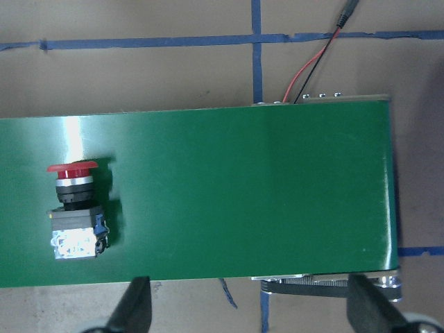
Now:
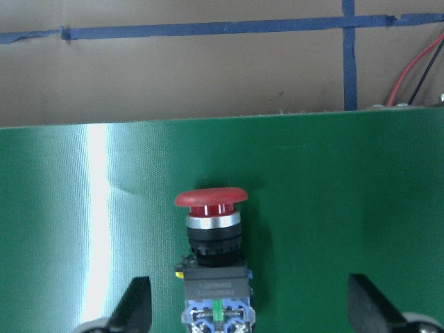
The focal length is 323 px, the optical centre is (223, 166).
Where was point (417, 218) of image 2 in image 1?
[283, 176]
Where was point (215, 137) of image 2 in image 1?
[151, 124]
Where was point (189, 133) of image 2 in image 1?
[133, 122]
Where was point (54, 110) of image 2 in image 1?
[36, 104]
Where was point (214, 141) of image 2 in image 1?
[150, 127]
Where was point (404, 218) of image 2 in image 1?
[274, 177]
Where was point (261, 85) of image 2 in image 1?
[193, 86]
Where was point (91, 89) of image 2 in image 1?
[64, 88]
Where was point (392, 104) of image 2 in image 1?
[287, 100]
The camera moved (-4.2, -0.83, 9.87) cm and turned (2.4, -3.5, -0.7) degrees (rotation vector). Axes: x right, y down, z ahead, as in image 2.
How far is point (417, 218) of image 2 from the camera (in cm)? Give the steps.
Match in image 1: (283, 176)
Lens distortion: small
With the camera's turn undone = (283, 176) rotated by (-2.4, 3.5, 0.7) degrees = (304, 191)
Shift in x = 304 - 417 = -113 px
Pixels from centre = 304 - 223 = 81 px
Depth = (focal length * move right - pixels from centre * move ahead) / shift = (323 * (-4.2) - 81 * 9.87) / (-113) = (-1356.6 - 799.47) / (-113) = -2156.07 / (-113) = 19.1 cm
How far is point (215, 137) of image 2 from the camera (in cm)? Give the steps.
Match in image 1: (151, 124)
Lens distortion: small
With the camera's turn undone = (151, 124) rotated by (-2.4, 3.5, 0.7) degrees = (172, 137)
Shift in x = 172 - 215 = -43 px
Pixels from centre = 172 - 223 = -51 px
Depth = (focal length * move right - pixels from centre * move ahead) / shift = (323 * (-4.2) - (-51) * 9.87) / (-43) = (-1356.6 - (-503.37)) / (-43) = -853.23 / (-43) = 19.8 cm
